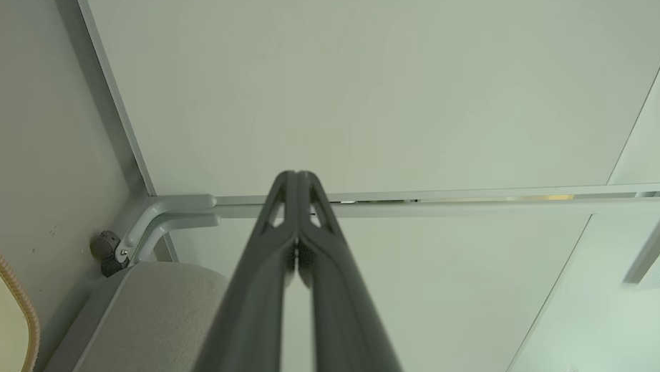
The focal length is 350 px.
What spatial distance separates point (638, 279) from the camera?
1.148 meters

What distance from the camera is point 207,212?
2.969ft

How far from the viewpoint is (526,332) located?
130.6 centimetres

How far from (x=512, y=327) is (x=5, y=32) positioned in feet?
5.142

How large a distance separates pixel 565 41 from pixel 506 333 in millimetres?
996

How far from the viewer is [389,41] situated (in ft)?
2.231

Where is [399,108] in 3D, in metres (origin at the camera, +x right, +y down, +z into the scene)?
(0.149, -0.168, 0.768)

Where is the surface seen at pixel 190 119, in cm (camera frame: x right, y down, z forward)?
(-31.4, -15.1, 75.3)

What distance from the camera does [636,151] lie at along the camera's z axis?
85.8cm

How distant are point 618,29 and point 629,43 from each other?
0.041m

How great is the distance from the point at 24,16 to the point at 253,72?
0.424m

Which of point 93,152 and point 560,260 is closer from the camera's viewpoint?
point 93,152

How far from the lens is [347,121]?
30.66 inches

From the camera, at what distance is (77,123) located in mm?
668

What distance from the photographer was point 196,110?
0.741 meters

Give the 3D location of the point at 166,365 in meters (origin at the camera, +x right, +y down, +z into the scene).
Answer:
(-0.269, 0.297, 0.562)

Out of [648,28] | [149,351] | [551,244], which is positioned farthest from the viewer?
[551,244]

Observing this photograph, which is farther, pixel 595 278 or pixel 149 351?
pixel 595 278

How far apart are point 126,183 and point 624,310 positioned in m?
1.579

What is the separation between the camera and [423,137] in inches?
32.03

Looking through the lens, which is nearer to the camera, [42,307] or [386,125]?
[42,307]

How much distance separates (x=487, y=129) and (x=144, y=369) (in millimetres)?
816

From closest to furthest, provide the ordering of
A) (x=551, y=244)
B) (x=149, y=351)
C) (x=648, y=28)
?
(x=149, y=351) < (x=648, y=28) < (x=551, y=244)
